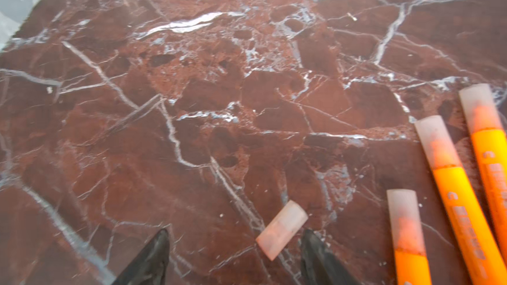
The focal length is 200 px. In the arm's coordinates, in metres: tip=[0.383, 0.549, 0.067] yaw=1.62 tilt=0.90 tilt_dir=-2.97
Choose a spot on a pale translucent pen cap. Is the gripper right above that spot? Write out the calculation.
Pale translucent pen cap: at (405, 222)
Where the gripper would land: (241, 232)
Offset right in the image ≈ 0.105 m
Offset up in the image ≈ 0.006 m
Image right, in the arm's axes = (cos(yaw), sin(yaw)) = (cos(1.62), sin(1.62)) = (-0.049, 0.999)
Image up, in the arm's axes = (-sin(yaw), cos(yaw)) = (-0.999, -0.049)
Move = offset right · image right + offset up · image up = 0.105 · (-0.049, 0.999) + 0.006 · (-0.999, -0.049) = (-0.011, 0.105) m
Goal = tip + move = (0.383, 0.549) + (-0.011, 0.105) = (0.372, 0.654) m
Length of the move = √((-0.011)² + 0.105²) = 0.106 m
Lined up (within 0.02 m)? 0.106 ≥ 0.02, so no
